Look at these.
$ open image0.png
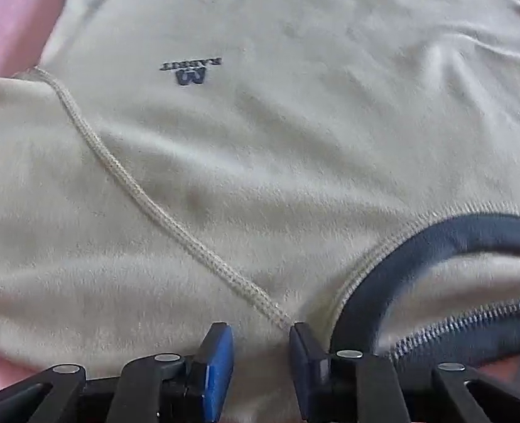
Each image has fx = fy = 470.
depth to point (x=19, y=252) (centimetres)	18
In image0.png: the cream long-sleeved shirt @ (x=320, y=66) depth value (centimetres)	25
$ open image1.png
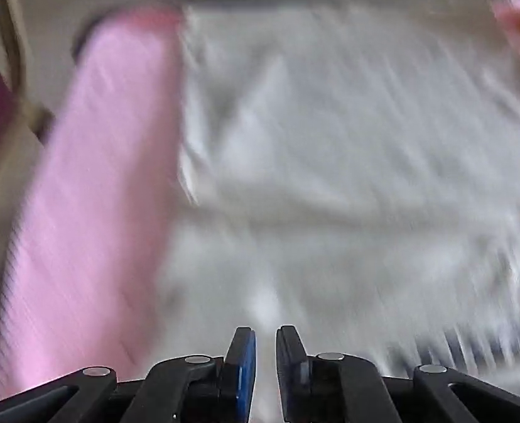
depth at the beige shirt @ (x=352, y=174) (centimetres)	35
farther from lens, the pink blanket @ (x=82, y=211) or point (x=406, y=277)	pink blanket @ (x=82, y=211)
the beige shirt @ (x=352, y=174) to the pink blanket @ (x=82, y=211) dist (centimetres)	20
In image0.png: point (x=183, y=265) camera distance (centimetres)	18
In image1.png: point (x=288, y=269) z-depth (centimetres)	29
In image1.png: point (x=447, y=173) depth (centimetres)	35
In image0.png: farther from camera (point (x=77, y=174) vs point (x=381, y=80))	point (x=381, y=80)
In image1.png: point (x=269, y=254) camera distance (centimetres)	30
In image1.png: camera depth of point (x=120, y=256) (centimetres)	30
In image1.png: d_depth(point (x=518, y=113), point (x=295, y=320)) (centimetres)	15
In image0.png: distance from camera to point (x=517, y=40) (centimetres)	27
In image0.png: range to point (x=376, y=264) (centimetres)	17
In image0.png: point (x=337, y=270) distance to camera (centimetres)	18
